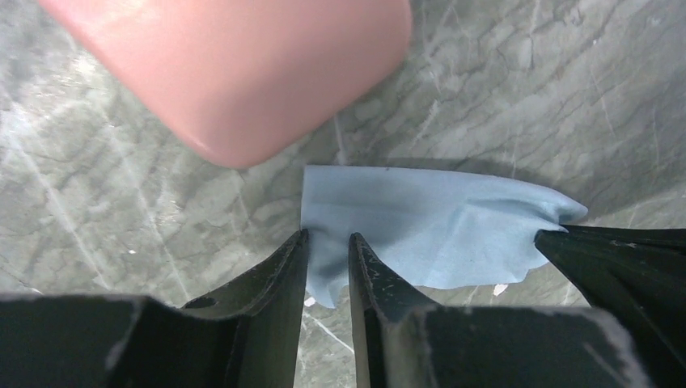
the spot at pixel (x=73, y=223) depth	5.1 inches
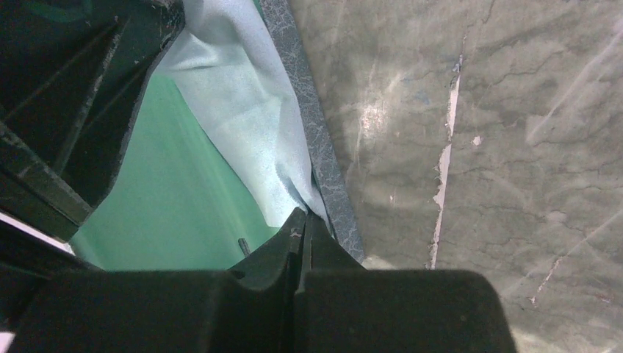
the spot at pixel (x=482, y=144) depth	3.9 inches
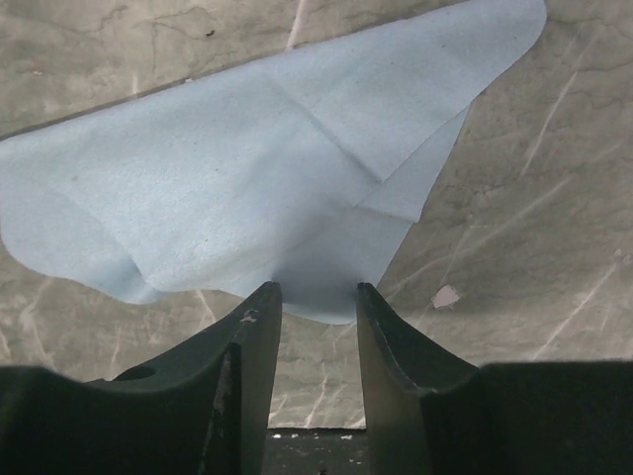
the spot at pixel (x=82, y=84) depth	4.8 inches
